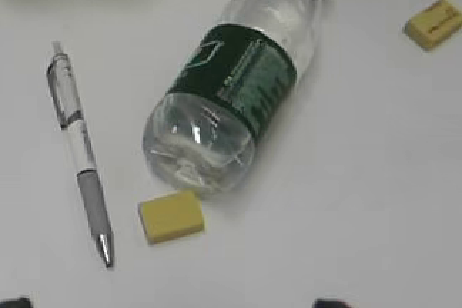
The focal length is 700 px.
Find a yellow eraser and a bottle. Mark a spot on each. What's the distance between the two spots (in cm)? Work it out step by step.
Yellow eraser: pixel (174, 216), depth ≈ 37.2 cm
Bottle: pixel (206, 127), depth ≈ 35.3 cm
Gap in the image plane ≈ 4.9 cm
Depth gap = 37.2 - 35.3 = 1.9 cm
Distance = sqrt(gap in the image plane^2 + depth gap^2) = sqrt(4.9^2 + 1.9^2) = 5.3 cm
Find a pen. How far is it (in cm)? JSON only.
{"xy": [60, 74], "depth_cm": 41.7}
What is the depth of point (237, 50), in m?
0.368
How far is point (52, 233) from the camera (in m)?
0.377
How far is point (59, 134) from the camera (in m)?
0.407
